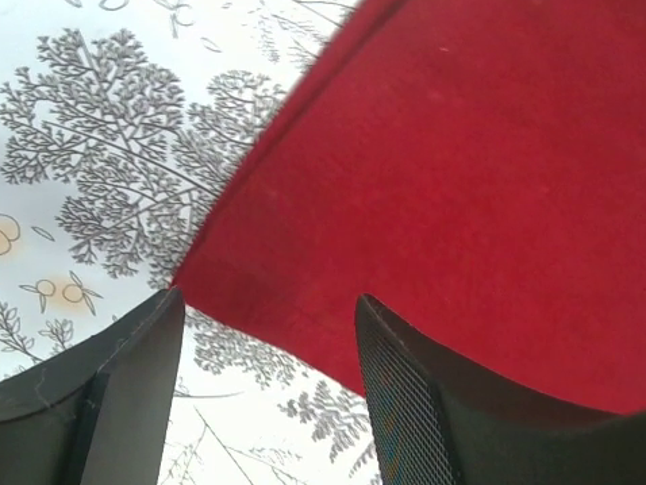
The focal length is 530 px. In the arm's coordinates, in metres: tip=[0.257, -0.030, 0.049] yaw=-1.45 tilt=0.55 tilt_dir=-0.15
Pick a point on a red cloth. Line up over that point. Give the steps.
Red cloth: pixel (488, 161)
Where the gripper would land: (249, 260)
Gap right in the picture ~ 0.081 m
Gap up in the picture ~ 0.033 m
Picture right, in the arm's axes = (cos(yaw), sin(yaw)) = (cos(-1.45), sin(-1.45)) = (0.121, -0.993)
Picture up, in the arm's axes = (-sin(yaw), cos(yaw)) = (0.993, 0.121)
Move = gap right * picture right + gap up * picture up = 0.081 * (0.121, -0.993) + 0.033 * (0.993, 0.121) = (0.043, -0.076) m
Goal = tip + move = (0.257, -0.030) + (0.043, -0.076) = (0.300, -0.106) m
Length of the move = sqrt(0.043**2 + (-0.076)**2) = 0.087 m
Lined up before the move (within 0.02 m)? 0.087 >= 0.02, so no
